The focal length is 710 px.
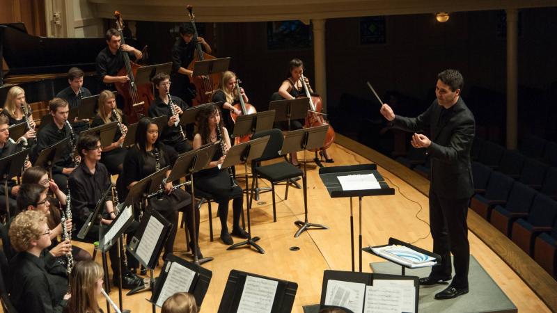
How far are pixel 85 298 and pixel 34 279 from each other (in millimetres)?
551

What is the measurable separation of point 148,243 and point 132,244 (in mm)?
191

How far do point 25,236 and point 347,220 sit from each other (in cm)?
379

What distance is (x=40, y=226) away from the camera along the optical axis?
4379 millimetres

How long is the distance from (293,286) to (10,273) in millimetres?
1753

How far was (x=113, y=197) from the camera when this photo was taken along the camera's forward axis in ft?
18.9

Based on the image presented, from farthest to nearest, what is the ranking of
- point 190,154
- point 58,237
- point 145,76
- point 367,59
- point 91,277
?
point 367,59
point 145,76
point 58,237
point 190,154
point 91,277

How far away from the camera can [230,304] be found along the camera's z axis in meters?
4.21

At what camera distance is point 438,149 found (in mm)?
4754

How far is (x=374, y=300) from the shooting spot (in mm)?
4266

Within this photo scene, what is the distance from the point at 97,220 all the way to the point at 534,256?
442 centimetres

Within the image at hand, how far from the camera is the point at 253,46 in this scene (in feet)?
50.0

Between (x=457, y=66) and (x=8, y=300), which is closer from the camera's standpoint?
(x=8, y=300)

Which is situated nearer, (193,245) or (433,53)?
(193,245)

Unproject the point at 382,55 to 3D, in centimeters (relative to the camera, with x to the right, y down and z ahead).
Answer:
(234, -228, 1586)

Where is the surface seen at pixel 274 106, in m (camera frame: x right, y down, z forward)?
(-0.04, -0.56, 7.93)

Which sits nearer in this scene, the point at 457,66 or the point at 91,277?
the point at 91,277

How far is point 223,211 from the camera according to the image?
6.80 metres

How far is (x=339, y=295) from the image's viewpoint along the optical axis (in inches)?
172

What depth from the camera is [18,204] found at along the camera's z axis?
509 centimetres

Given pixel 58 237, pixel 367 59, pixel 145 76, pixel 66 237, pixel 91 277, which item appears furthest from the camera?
pixel 367 59

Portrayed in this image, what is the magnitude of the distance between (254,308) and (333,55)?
475 inches

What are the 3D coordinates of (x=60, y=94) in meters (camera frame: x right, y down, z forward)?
(-2.51, -0.71, 8.13)
